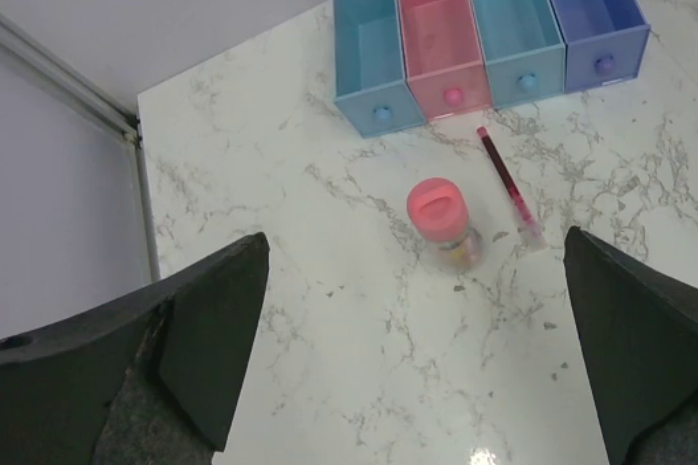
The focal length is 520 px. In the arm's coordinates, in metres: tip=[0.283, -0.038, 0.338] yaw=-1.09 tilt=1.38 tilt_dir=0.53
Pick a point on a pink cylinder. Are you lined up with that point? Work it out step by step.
Pink cylinder: at (444, 219)
Where the gripper would land if lowered straight down: (518, 382)
Offset right in the picture ≈ -0.032 m
Offset up in the picture ≈ 0.097 m
Picture right, in the arm's axes = (cos(yaw), sin(yaw)) = (cos(-1.09), sin(-1.09)) = (0.462, -0.887)
Picture up, in the arm's axes = (-sin(yaw), cos(yaw)) = (0.887, 0.462)
Move = offset right · picture right + offset up · picture up = -0.032 · (0.462, -0.887) + 0.097 · (0.887, 0.462) = (0.071, 0.073) m
Target = tip + move = (0.283, -0.038) + (0.071, 0.073) = (0.354, 0.035) m
Distance to move = √(0.071² + 0.073²) = 0.102 m
Lined up (within 0.02 m)? 0.102 ≥ 0.02, so no
